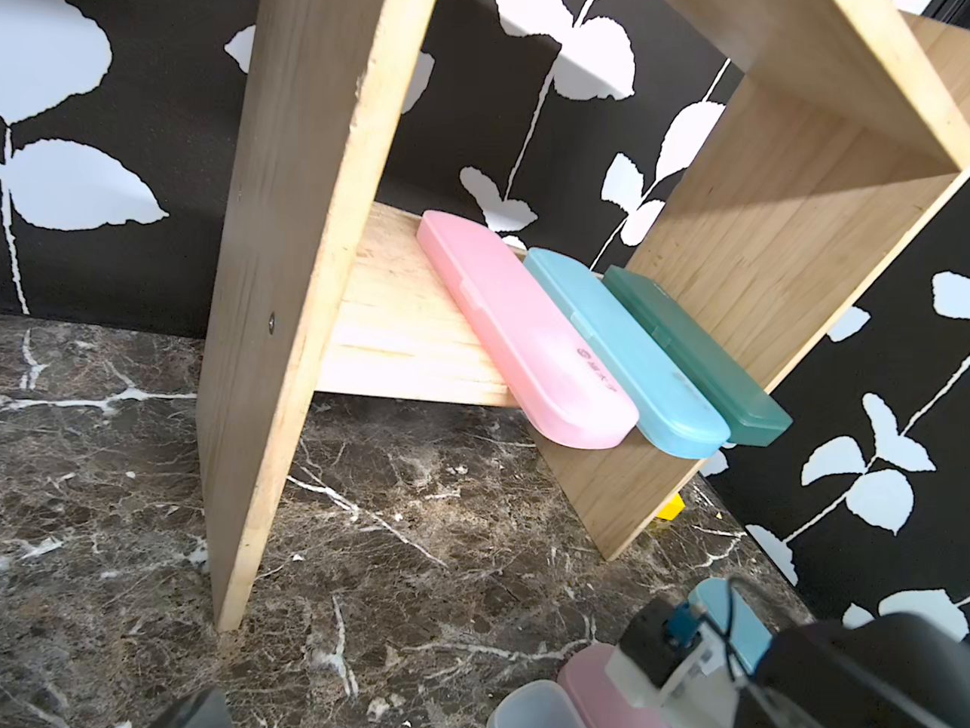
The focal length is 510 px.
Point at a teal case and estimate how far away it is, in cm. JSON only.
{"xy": [756, 418], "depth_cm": 36.6}
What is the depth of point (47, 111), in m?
0.380
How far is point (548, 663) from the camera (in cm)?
43.3
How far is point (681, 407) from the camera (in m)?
0.323
